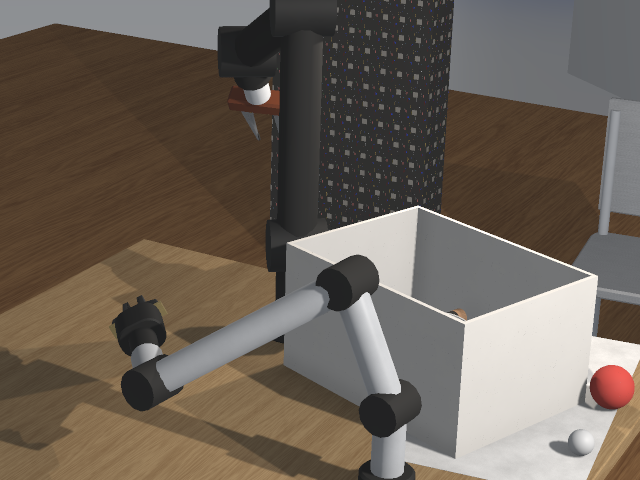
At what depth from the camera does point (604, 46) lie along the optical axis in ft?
23.938

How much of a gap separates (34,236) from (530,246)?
1.775 meters

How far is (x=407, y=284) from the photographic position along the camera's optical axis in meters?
2.611

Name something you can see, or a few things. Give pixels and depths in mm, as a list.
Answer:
- ball (581, 442): 2193 mm

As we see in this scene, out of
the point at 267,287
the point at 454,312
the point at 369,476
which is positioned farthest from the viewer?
the point at 267,287

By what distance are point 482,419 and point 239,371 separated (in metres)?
0.448

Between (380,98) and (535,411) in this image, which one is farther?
(380,98)

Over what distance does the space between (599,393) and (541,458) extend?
18.7 centimetres

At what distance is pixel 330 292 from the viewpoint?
2.014m

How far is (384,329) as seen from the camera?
2.253m

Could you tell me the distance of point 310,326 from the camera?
7.851 ft

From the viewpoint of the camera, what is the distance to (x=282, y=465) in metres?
2.162

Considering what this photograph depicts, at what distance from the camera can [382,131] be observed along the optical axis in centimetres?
479.0

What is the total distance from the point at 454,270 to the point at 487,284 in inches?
3.04

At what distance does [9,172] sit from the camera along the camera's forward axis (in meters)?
5.892

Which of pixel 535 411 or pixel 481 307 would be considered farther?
pixel 481 307

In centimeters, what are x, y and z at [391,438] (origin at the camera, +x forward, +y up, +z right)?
(204.5, -27.5, 9.9)

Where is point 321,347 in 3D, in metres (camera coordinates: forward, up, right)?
(2.383, -0.174, 0.002)
